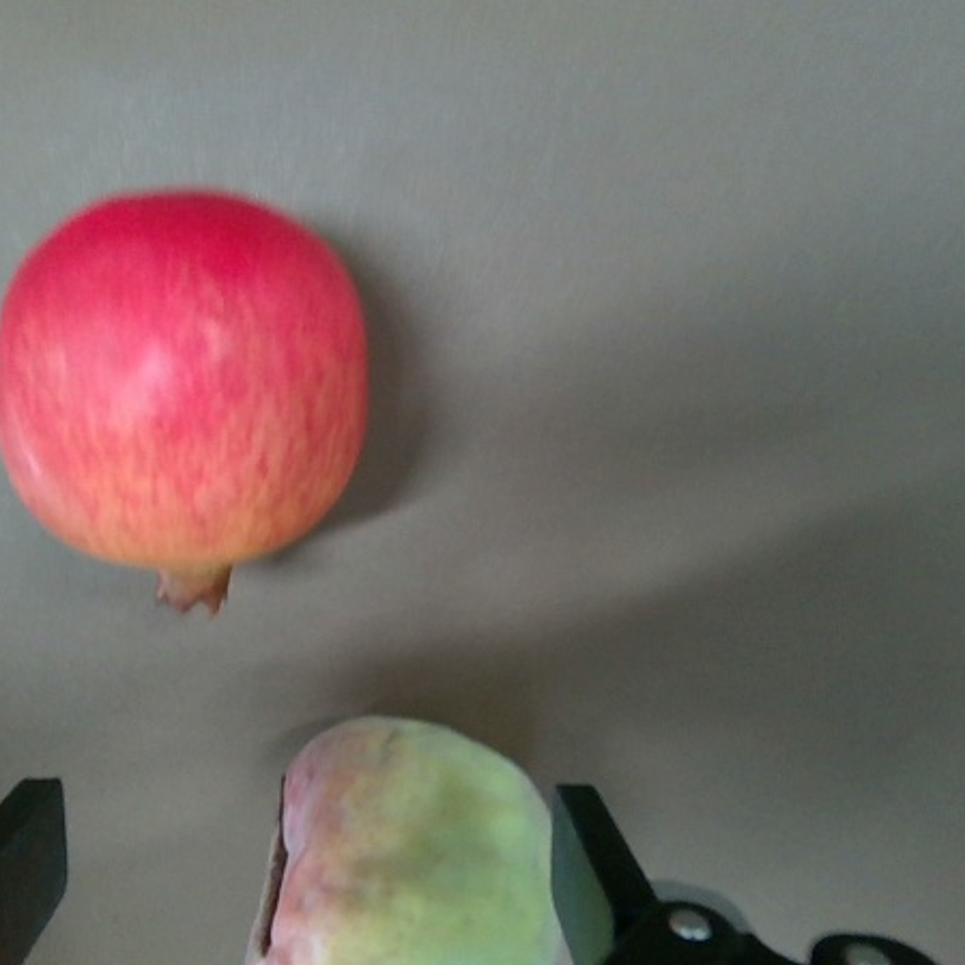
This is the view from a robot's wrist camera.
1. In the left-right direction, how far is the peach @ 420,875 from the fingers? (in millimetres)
20 mm right
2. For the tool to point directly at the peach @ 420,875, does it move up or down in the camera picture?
down
